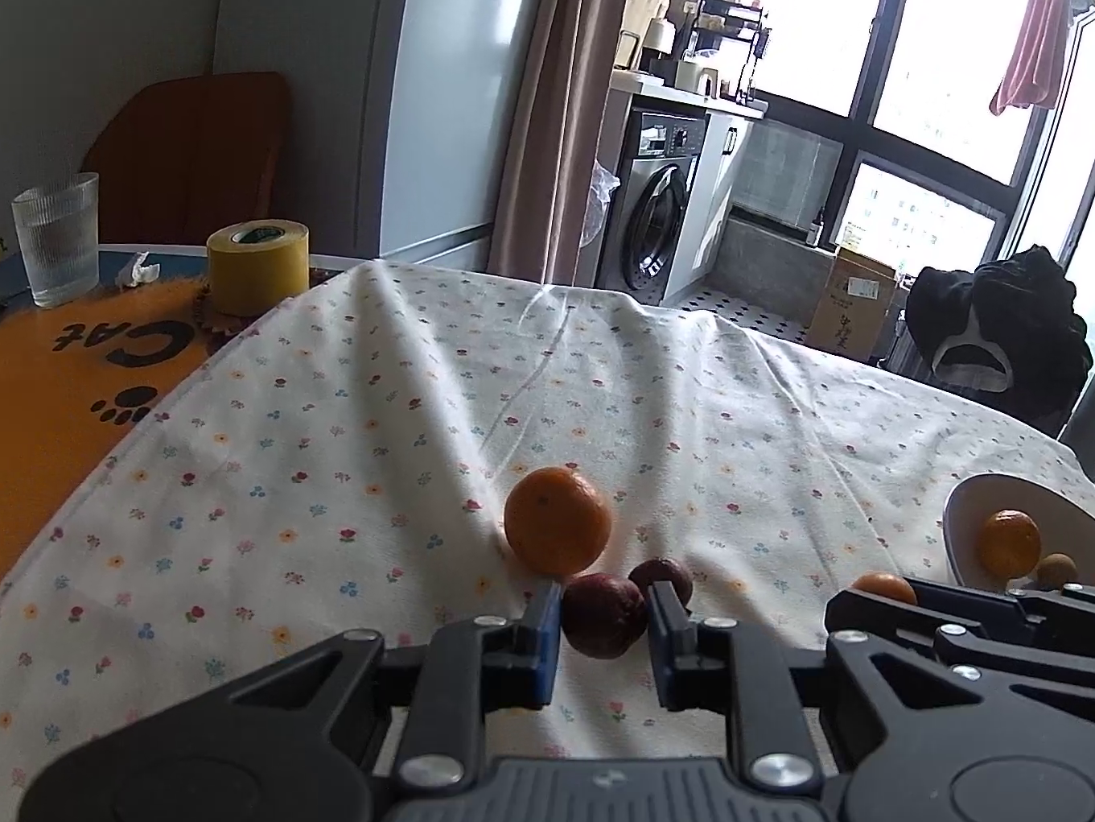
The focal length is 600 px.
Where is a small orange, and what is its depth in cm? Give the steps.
Position in the image: (557, 521)
Opposite edges: (517, 483), (594, 561)
Size in pixels = sqrt((594 - 517)^2 + (561 - 483)^2) = 110 px
True size: about 4.3 cm
Depth = focal length * true size / size in pixels = 600 * 4.3 / 110 = 23.5 cm
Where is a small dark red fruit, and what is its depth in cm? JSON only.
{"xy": [603, 608], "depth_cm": 13.3}
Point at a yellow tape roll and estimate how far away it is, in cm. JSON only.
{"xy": [258, 263], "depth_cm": 34.7}
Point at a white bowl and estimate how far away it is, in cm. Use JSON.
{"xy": [1067, 528], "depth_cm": 30.0}
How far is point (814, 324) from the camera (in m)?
2.362
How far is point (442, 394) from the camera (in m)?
0.307
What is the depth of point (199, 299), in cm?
36.6
